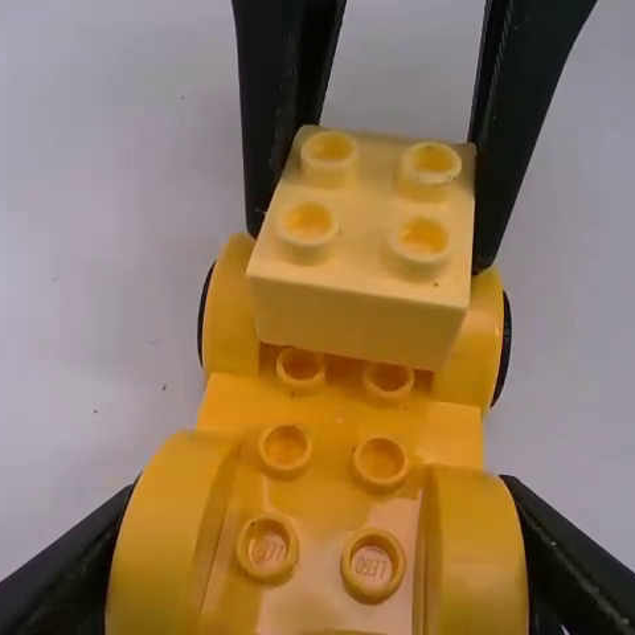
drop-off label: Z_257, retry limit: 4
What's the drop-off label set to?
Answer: The drop-off label is Z_257.
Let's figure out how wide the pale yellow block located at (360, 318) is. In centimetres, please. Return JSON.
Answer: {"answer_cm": 3.2}
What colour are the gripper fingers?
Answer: The gripper fingers are black.
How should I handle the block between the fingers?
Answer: Grip it squarely by its two opposite flat sides and keep it level so it doesn't twist.
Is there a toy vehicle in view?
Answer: Yes, there's a toy vehicle with wheels below the gripper fingers.
